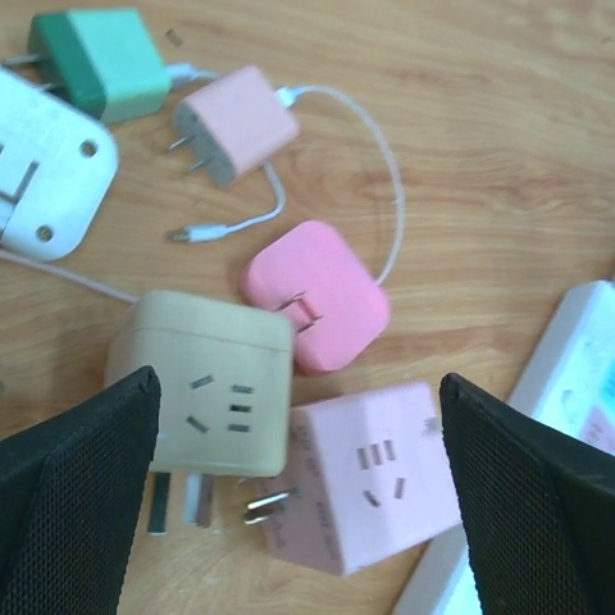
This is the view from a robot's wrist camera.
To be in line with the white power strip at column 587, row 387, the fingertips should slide 16.7 centimeters to the right.
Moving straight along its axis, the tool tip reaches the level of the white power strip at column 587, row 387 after 9.5 centimeters.
